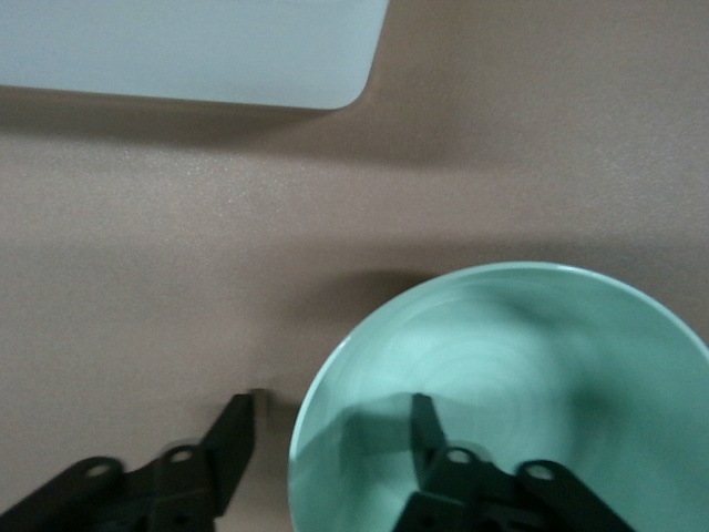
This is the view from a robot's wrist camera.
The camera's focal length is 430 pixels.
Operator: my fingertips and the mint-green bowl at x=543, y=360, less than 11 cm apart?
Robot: Yes.
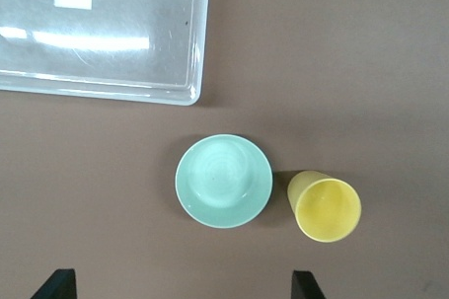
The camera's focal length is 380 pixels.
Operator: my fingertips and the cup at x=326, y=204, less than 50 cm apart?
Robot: Yes.
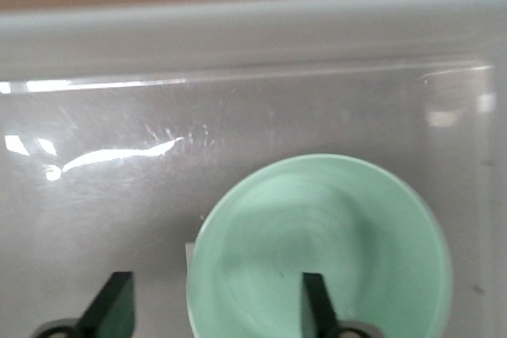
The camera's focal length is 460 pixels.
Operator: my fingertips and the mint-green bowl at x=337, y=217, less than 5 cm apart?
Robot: No.
